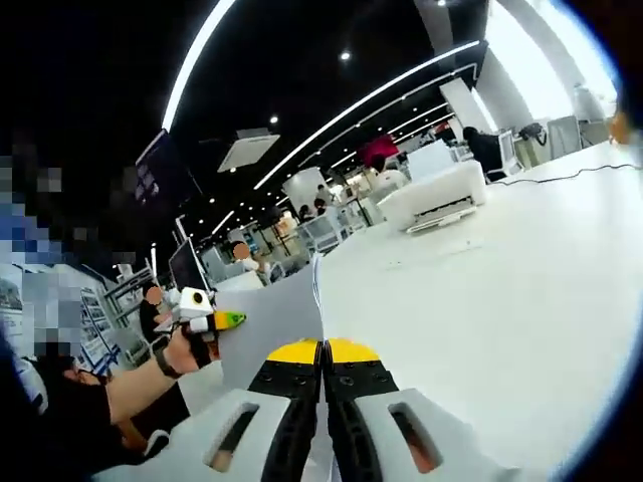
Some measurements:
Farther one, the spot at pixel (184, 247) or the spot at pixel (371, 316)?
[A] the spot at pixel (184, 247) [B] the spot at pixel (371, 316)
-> A
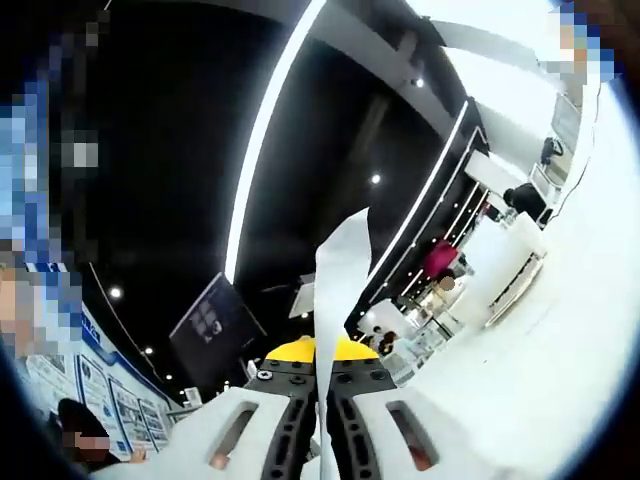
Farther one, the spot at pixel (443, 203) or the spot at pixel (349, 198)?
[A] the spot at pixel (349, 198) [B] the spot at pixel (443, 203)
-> B
